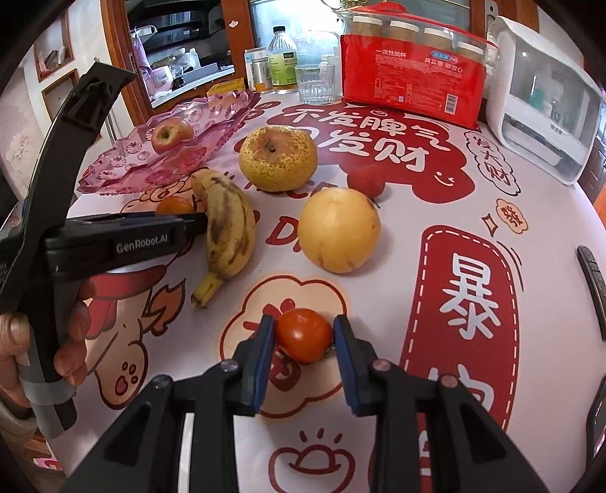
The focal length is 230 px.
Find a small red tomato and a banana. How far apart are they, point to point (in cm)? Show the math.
Small red tomato: pixel (303, 334), depth ≈ 10.6 cm
Banana: pixel (230, 233), depth ≈ 14.7 cm
Difference in the image plane ≈ 7.2 cm
Depth difference = 14.7 - 10.6 = 4.1 cm
Straight-line distance = sqrt(difference in the image plane^2 + depth difference^2) = sqrt(7.2^2 + 4.1^2) = 8.3 cm
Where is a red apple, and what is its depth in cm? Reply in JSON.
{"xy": [173, 131], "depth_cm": 25.5}
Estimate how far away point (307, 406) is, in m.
0.107
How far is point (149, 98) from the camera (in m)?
0.792
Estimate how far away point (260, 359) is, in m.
0.080
